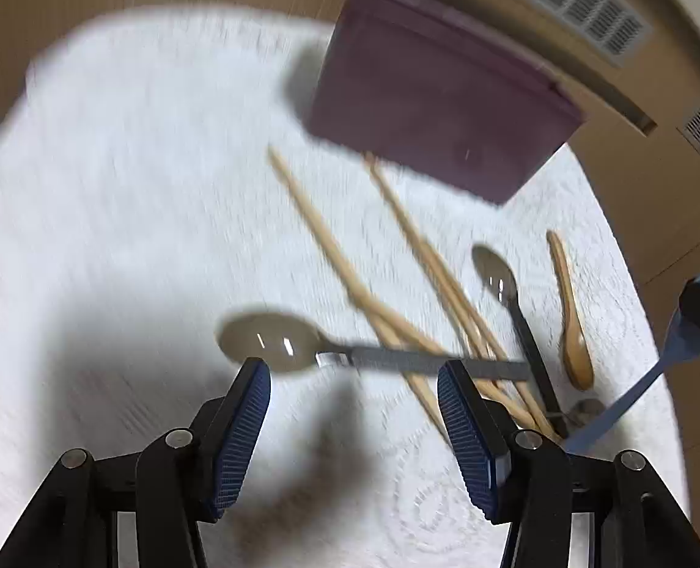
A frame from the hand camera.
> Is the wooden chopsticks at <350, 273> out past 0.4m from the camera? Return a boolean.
false
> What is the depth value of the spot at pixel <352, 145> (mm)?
about 246mm
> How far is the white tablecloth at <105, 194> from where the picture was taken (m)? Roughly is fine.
about 0.17m
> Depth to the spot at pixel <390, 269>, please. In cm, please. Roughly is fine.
about 22cm
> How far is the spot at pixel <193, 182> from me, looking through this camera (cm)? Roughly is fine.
about 20cm
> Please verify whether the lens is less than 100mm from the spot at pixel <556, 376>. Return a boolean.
false
